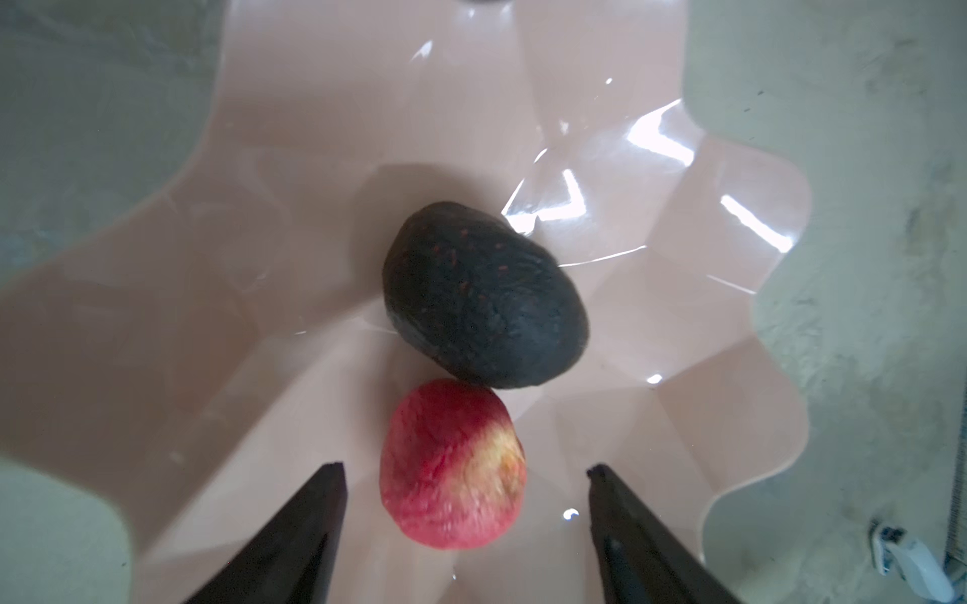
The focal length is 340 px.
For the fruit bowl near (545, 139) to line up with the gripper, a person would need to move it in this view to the left.
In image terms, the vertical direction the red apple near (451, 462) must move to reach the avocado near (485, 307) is up.
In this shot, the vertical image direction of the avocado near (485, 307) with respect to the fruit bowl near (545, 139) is down.
